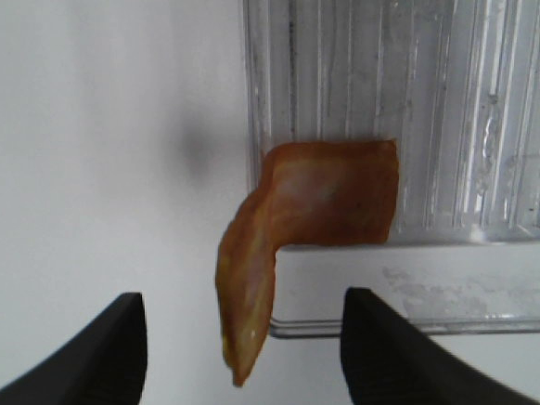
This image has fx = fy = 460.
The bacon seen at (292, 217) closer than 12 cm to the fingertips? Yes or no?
Yes
